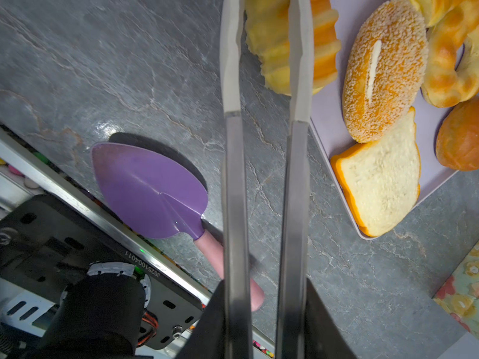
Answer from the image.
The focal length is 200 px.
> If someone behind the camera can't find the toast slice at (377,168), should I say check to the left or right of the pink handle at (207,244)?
right
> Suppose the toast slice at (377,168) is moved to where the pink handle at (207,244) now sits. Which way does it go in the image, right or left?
left
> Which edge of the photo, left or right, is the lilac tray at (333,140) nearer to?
right
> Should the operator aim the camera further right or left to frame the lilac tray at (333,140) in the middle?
right
